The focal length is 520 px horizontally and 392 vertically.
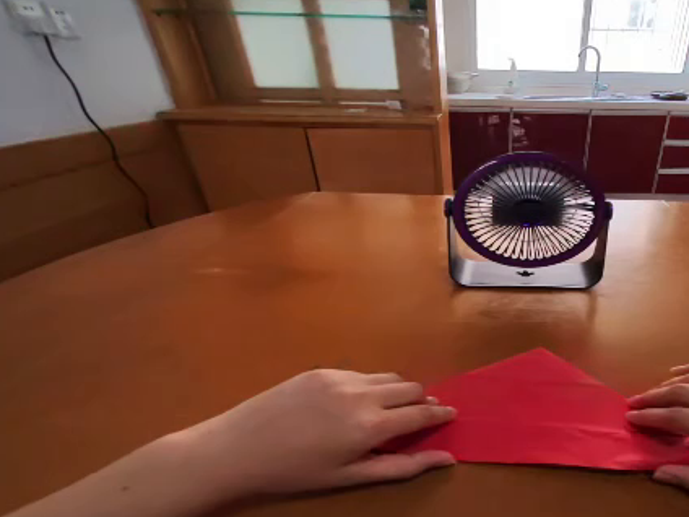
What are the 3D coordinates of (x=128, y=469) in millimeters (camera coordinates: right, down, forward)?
(-91, 127, 267)

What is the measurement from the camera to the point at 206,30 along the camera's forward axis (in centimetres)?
210.4

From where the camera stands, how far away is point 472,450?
0.291 metres

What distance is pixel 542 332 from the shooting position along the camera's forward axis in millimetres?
426

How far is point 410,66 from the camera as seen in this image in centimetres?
194.5

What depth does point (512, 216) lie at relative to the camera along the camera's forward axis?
19.75 inches

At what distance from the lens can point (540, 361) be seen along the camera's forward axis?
0.372 metres

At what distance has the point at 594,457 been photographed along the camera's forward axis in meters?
0.262

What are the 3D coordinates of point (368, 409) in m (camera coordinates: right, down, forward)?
(0.012, 0.106, 0.277)

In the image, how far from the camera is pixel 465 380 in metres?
0.365

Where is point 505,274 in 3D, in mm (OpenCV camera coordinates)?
(169, 22, 538)

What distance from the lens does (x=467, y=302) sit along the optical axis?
1.644ft
